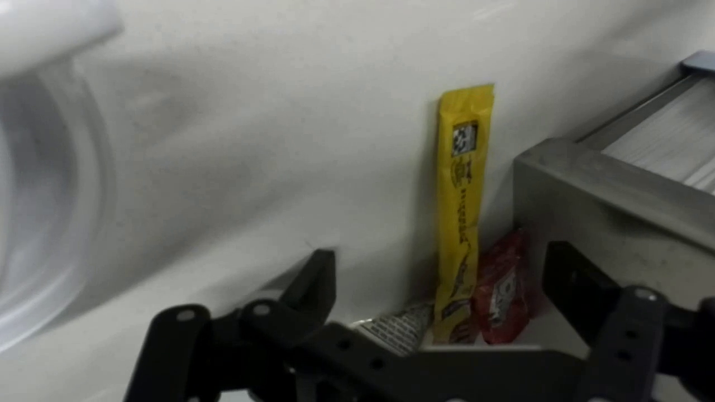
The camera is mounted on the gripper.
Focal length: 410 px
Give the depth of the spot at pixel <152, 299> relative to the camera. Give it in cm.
12.1 centimetres
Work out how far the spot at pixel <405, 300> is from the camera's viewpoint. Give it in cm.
18.2 centimetres
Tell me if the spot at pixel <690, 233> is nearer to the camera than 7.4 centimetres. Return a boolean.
false
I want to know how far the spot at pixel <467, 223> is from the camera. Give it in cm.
17.1 centimetres
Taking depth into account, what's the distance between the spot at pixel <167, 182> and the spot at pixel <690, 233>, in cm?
15.9 centimetres
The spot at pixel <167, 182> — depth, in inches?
4.3 inches
